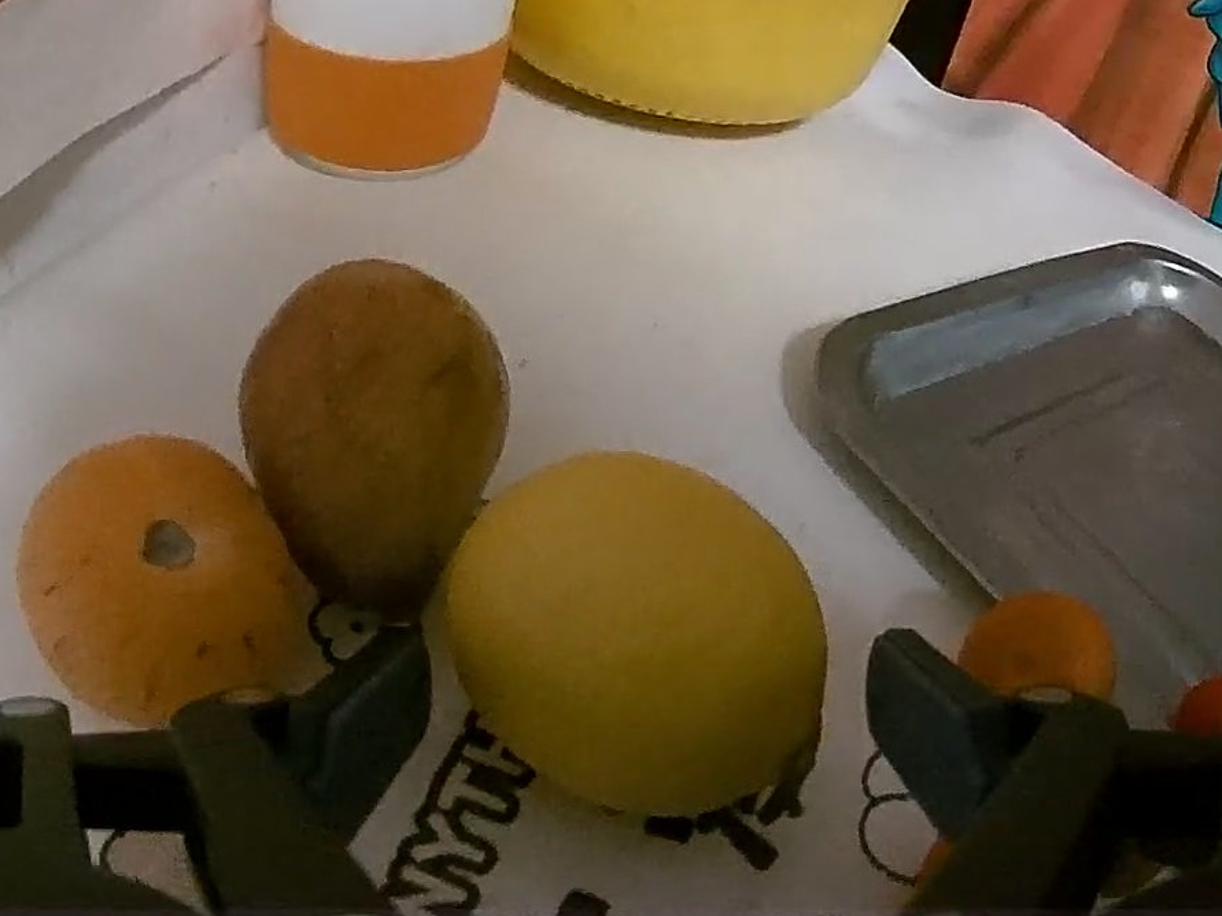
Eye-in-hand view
Query: If the photo were cut along a vertical line running between the orange located at (1033,641) and the yellow lemon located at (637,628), which piece would hold the yellow lemon, the left or right one?
Options: left | right
Result: left
Query: Would a person facing the camera see the orange located at (1033,641) to the left of the yellow lemon?
Options: no | yes
Result: yes
